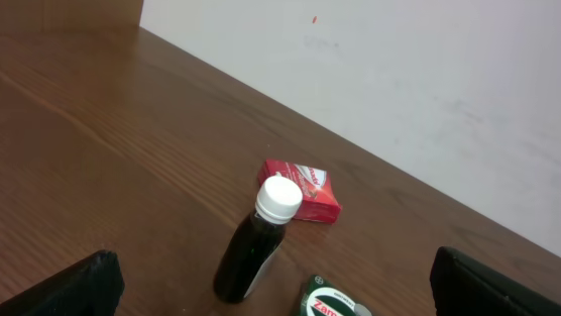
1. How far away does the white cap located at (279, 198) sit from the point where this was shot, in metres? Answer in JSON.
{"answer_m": 0.220}
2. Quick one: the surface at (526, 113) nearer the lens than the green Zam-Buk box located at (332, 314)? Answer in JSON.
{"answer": false}
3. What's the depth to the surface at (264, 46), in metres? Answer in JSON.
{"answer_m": 0.626}
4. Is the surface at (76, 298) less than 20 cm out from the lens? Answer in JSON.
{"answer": true}
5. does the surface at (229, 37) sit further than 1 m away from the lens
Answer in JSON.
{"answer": false}
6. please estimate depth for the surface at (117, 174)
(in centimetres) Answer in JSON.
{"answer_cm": 33.2}
